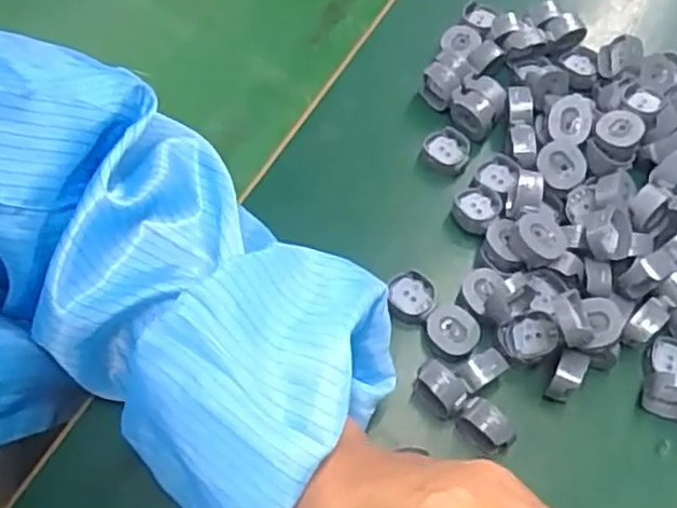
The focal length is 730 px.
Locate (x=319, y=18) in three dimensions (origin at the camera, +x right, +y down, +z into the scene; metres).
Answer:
(-0.037, -0.463, 1.423)

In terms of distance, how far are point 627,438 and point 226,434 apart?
218 millimetres

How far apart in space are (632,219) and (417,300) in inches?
5.01

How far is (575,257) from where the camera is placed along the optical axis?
39.0cm

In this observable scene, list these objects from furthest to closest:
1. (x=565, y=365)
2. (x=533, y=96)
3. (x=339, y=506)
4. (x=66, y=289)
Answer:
(x=533, y=96)
(x=565, y=365)
(x=66, y=289)
(x=339, y=506)

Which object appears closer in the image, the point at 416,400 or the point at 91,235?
the point at 91,235

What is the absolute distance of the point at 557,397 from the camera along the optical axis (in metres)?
0.374

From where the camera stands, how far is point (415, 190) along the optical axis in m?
0.439

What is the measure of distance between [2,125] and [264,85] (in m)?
1.162

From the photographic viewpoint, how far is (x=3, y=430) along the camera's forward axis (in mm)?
342

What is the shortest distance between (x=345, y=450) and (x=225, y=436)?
0.157 feet

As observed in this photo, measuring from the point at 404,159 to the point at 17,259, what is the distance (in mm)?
232

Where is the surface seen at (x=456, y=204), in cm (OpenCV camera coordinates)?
(6.8, -2.9, 41.8)

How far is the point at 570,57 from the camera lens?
18.43 inches

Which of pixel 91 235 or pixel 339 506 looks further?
pixel 91 235

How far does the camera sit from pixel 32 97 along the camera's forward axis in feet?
1.019

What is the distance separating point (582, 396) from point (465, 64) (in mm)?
213

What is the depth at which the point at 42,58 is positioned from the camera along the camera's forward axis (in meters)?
0.348

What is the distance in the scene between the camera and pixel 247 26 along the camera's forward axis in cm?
145.3

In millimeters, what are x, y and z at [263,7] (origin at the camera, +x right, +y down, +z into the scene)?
(-149, -494, 1452)

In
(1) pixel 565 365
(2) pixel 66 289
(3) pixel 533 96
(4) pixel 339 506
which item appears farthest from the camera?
(3) pixel 533 96

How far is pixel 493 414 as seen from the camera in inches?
14.06
